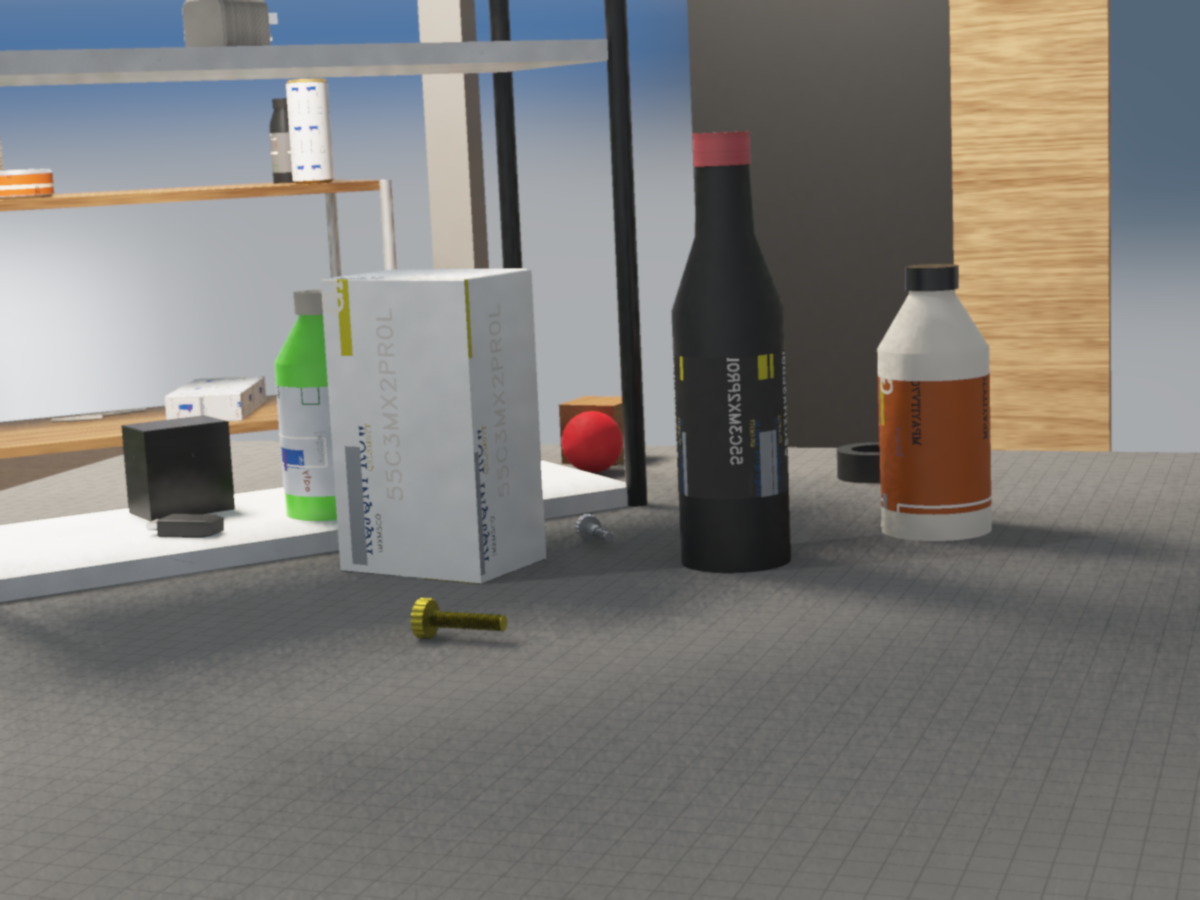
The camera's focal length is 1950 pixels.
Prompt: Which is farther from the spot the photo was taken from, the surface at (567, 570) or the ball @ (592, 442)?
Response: ball @ (592, 442)

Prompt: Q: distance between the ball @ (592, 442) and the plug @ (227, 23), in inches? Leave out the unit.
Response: 15.1

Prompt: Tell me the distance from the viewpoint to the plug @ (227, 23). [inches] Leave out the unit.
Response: 44.4

